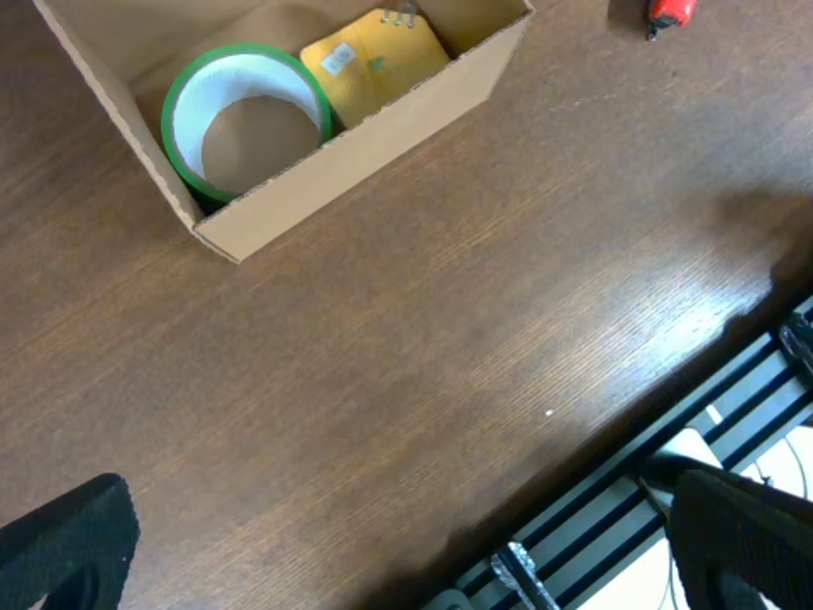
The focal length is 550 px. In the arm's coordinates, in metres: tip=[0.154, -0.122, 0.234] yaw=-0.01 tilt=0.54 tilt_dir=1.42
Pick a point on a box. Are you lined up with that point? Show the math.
Box: at (131, 41)
Where the gripper would land: (374, 389)
Error right in the picture ≈ -0.144 m
Error up in the picture ≈ 0.199 m
Picture right, in the arm's axes = (cos(yaw), sin(yaw)) = (cos(-0.01), sin(-0.01)) = (1.000, -0.010)
Picture up, in the arm's axes = (-sin(yaw), cos(yaw)) = (0.010, 1.000)
Move = error right * picture right + error up * picture up = -0.144 * (1.000, -0.010) + 0.199 * (0.010, 1.000) = (-0.142, 0.200) m
New position = tip + move = (0.154, -0.122) + (-0.142, 0.200) = (0.012, 0.078) m
Length of the move = sqrt((-0.142)^2 + 0.200^2) = 0.245 m
Lined up (within 0.02 m)? 0.245 >= 0.02, so no
